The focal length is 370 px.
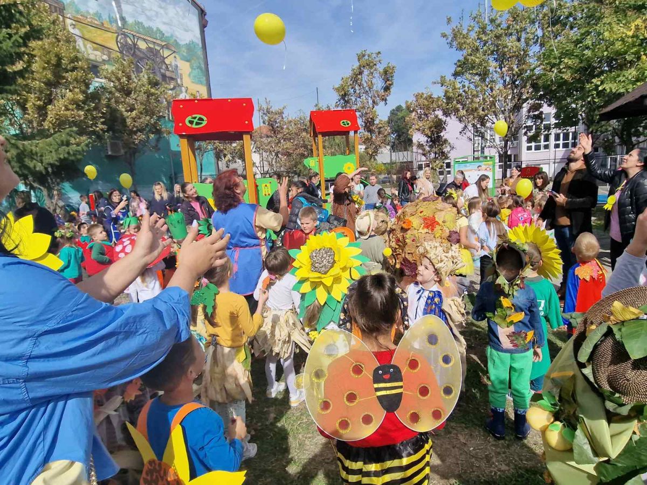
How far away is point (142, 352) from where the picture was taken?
1.01m

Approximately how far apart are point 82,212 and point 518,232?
44.0 ft

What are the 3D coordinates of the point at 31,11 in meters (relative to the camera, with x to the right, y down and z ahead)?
(-10.00, -7.92, 12.52)

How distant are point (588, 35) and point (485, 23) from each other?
8.32 metres

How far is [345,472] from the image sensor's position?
1698 millimetres

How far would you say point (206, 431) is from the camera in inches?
56.4

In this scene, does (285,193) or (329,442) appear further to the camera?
(285,193)

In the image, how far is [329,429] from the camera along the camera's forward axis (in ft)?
4.77

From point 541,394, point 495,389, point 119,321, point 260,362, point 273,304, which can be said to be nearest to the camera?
point 119,321

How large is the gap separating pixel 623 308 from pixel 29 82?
19070 millimetres

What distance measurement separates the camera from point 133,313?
100 cm

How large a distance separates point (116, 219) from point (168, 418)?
10586 millimetres

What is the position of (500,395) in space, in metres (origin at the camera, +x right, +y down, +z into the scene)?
(1.30, 1.13, 2.70)

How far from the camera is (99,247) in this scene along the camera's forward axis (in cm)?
536

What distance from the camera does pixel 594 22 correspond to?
11.9 metres

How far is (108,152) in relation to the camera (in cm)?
2042

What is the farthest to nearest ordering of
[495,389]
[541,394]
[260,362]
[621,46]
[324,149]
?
[324,149] > [621,46] > [260,362] > [495,389] > [541,394]

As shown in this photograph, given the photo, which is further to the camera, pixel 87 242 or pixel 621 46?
pixel 621 46

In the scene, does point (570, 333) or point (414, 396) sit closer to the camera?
point (414, 396)

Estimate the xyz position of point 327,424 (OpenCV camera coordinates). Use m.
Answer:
(0.01, 0.73, 1.46)

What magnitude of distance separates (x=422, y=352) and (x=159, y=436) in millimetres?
1078

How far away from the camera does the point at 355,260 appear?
2986 mm

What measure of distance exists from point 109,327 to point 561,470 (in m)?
1.46
